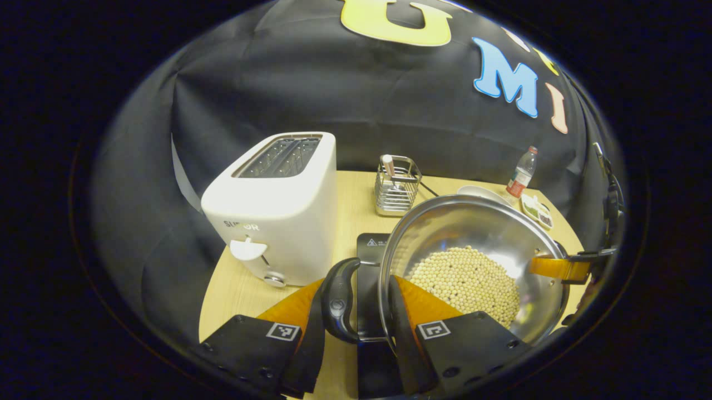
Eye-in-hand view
need distance the white toaster at 272,211 to the black induction cooktop at 371,247
Answer in centimetres.
16.1 cm
Where along the depth axis is the black induction cooktop at 371,247, counting from the camera in centimetres?
24.3 cm
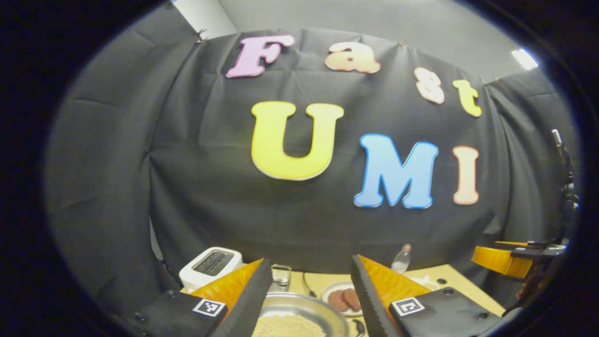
need distance the spot at 402,210 to the spot at 407,118
Answer in centimetres.
45.0 cm
Where along the depth axis is the spot at 162,146, counting from the camera in centimetres?
65.1 cm
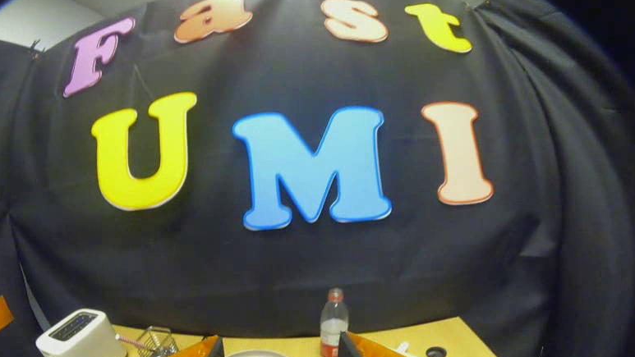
need distance the white toaster at 80,336 to the spot at 478,123
Answer in centimetres.
112.2 cm
Where along the depth axis is the white toaster at 80,336, counting from the camera in centimetres?
25.9 cm
